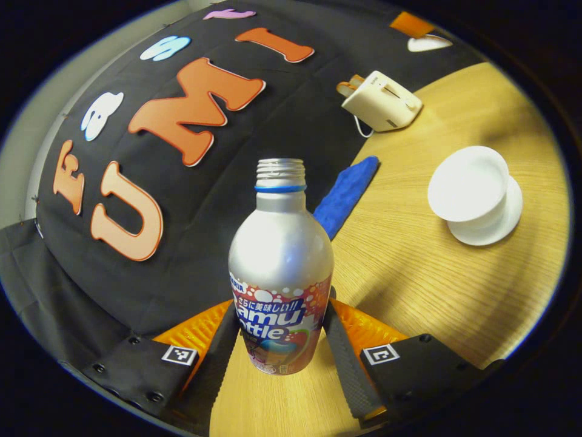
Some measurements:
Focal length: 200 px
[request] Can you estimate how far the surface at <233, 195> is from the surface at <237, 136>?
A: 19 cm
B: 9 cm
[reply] A
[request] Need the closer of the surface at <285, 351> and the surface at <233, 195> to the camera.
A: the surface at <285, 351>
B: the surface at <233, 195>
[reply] A
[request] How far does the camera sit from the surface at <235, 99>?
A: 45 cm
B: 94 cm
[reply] A
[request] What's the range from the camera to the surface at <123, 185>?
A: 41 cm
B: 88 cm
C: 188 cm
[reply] A
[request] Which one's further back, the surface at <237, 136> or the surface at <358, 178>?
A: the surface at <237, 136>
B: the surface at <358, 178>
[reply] A
